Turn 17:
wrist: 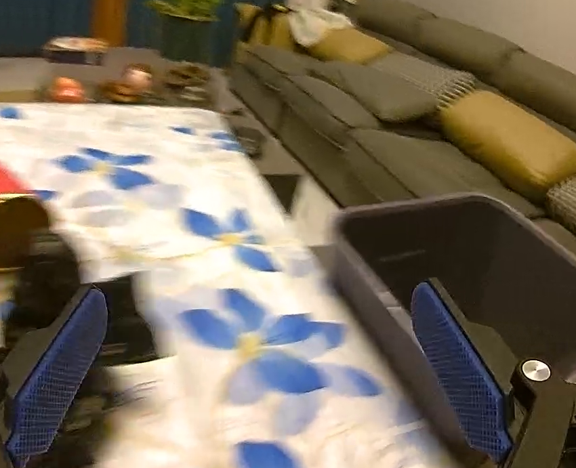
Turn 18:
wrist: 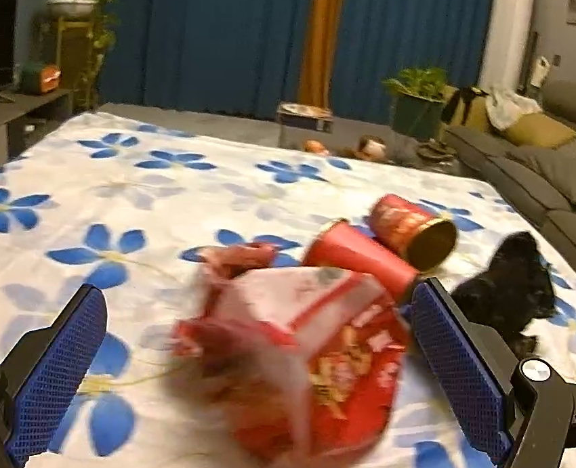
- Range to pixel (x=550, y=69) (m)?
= 2.660
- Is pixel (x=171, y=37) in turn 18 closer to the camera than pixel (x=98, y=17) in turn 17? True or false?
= False
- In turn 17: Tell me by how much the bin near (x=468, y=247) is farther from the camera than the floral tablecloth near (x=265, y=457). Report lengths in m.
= 0.236
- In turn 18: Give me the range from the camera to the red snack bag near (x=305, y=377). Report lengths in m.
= 0.165
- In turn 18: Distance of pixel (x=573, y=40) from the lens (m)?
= 2.330
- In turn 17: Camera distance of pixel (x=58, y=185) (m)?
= 0.354
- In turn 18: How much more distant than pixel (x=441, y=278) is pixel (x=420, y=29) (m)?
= 2.604
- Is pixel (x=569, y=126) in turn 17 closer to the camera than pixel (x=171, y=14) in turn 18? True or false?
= True
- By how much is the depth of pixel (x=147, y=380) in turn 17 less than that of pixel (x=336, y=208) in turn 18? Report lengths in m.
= 0.298
